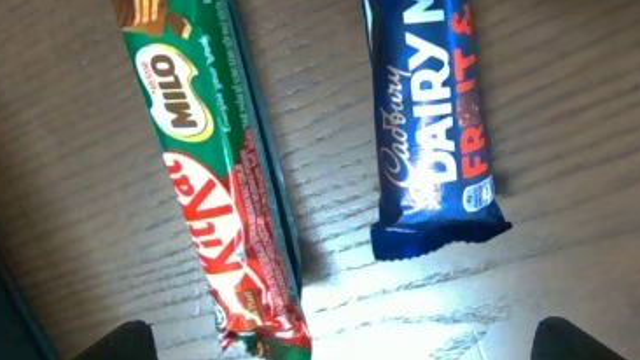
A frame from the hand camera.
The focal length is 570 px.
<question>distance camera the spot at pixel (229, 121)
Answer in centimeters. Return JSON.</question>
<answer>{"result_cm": 15}</answer>
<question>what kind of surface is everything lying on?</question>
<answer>a wood-grain surface</answer>
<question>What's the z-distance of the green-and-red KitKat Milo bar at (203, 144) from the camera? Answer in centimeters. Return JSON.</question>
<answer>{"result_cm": 15}</answer>
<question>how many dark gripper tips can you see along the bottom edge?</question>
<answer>there are two dark gripper tips.</answer>
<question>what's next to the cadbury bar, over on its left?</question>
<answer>a green and red milo kitkat bar is to the left of it.</answer>
